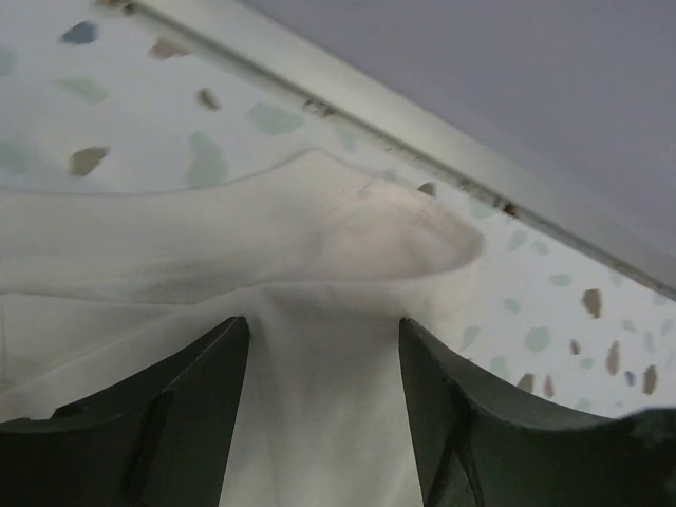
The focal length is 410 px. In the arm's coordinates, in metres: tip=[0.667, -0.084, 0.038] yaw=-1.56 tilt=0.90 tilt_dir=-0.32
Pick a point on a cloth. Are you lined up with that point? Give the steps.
Cloth: at (315, 248)
Spot straight below the gripper: (316, 322)
Offset right in the picture ≈ 0.004 m
Offset up in the picture ≈ 0.028 m
Picture right, in the arm's axes = (cos(yaw), sin(yaw)) = (cos(-1.56), sin(-1.56)) = (0.011, -1.000)
Picture up, in the arm's axes = (-sin(yaw), cos(yaw)) = (1.000, 0.011)
Move = offset right * picture right + offset up * picture up = 0.004 * (0.011, -1.000) + 0.028 * (1.000, 0.011) = (0.028, -0.004) m
Goal = tip + move = (0.667, -0.084) + (0.028, -0.004) = (0.695, -0.088) m
Length of the move = sqrt(0.028^2 + (-0.004)^2) = 0.028 m
Lined up (within 0.02 m)? 0.028 >= 0.02, so no
